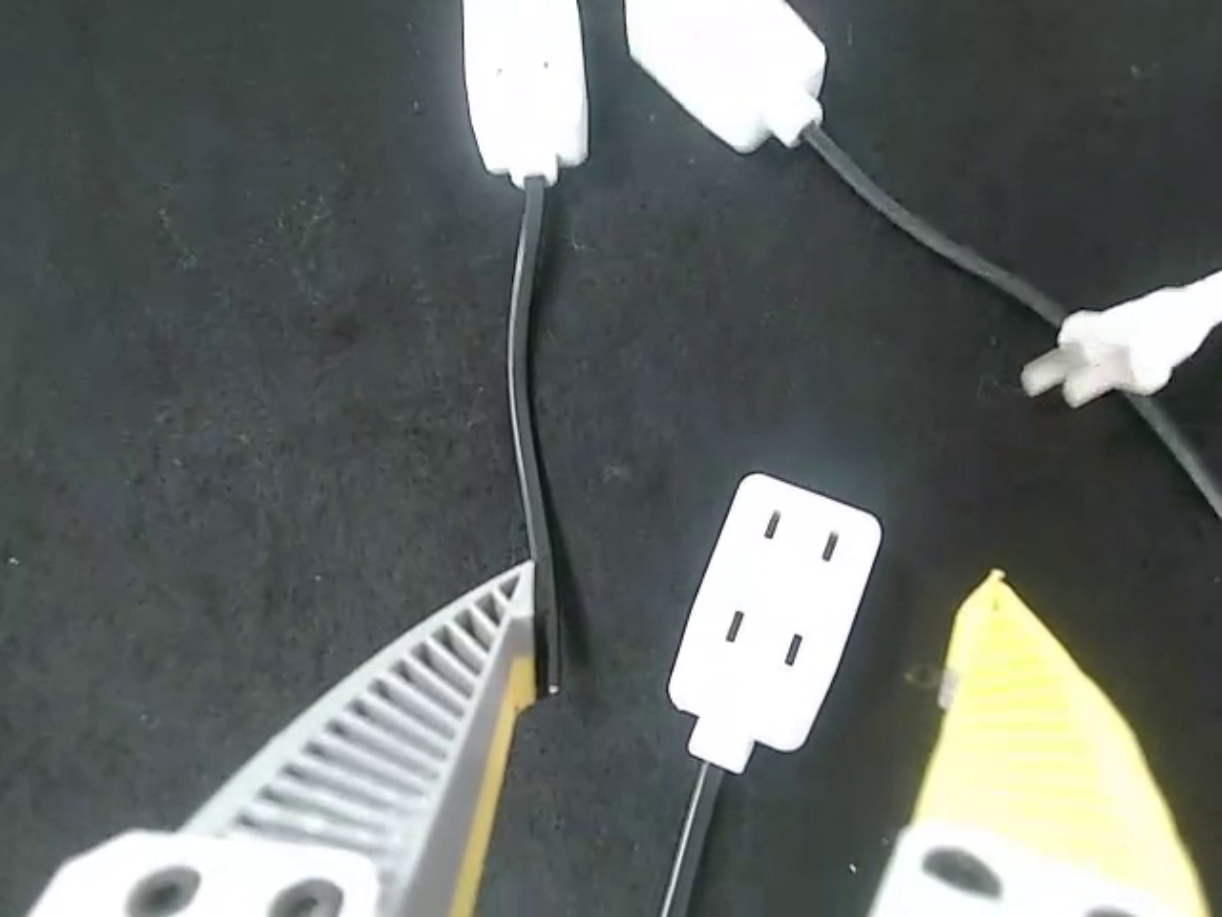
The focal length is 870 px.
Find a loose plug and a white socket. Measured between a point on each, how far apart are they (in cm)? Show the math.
Loose plug: pixel (1125, 344), depth ≈ 17.4 cm
White socket: pixel (776, 640), depth ≈ 16.4 cm
Gap across the image ≈ 9.1 cm
Depth gap = 17.4 − 16.4 = 1.0 cm
Total distance = √(gap across the image² + depth gap²) = √(9.1² + 1.0²) = 9.2 cm
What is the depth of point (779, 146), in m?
0.220
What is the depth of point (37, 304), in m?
0.227
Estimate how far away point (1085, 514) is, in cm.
18.6
